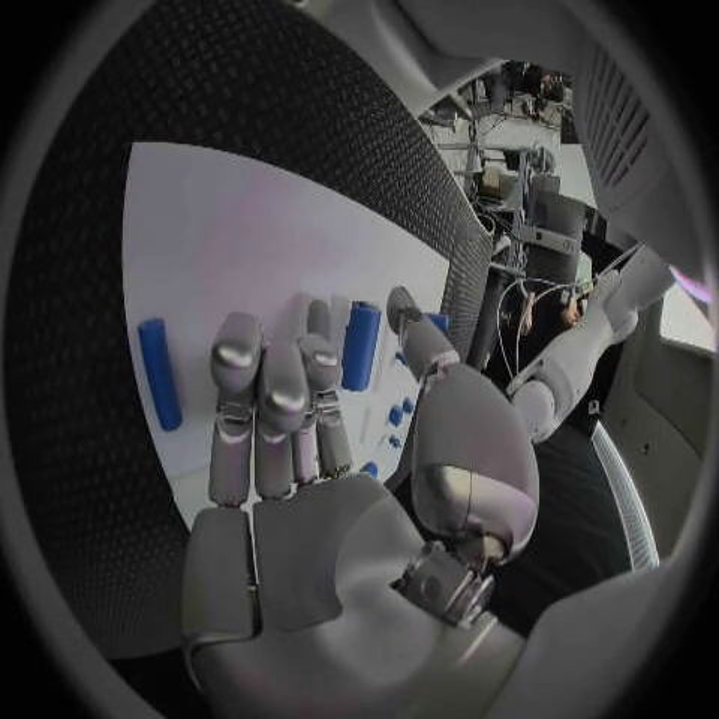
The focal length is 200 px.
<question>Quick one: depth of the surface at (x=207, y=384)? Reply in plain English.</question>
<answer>Estimated at 11.3 cm.</answer>
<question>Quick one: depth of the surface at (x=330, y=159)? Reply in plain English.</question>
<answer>Estimated at 12.5 cm.</answer>
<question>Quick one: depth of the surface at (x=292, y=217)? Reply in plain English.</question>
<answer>Estimated at 12.2 cm.</answer>
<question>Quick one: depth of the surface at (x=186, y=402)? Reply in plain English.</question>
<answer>Estimated at 10.3 cm.</answer>
